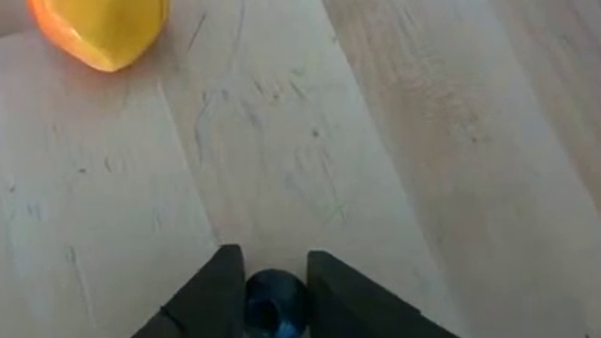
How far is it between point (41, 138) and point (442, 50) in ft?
0.29

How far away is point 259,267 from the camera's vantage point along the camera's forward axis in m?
0.10

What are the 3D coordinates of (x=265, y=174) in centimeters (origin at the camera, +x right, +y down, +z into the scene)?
(-0.7, 0.1, 10.2)

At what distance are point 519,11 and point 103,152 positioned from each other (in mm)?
98

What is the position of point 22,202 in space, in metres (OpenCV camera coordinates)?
(-0.053, 0.006, 0.089)

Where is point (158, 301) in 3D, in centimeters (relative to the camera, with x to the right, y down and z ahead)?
(-2.6, 2.5, 9.0)

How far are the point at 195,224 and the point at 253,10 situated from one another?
0.158 feet

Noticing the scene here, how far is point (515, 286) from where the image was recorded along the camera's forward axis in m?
0.10

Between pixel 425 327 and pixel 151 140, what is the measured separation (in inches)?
2.39

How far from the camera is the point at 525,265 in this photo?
0.11 m

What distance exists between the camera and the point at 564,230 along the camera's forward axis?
0.11 m

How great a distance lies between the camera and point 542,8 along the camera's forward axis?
4.87 inches

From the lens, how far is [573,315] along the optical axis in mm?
106

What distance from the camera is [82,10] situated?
8.8cm

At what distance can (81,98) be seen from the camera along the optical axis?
97 millimetres

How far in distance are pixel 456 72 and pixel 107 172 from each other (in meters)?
0.08

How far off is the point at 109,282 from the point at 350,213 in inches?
1.93

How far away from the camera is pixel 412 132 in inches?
4.32

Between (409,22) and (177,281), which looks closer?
(177,281)

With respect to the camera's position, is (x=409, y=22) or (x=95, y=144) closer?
(x=95, y=144)
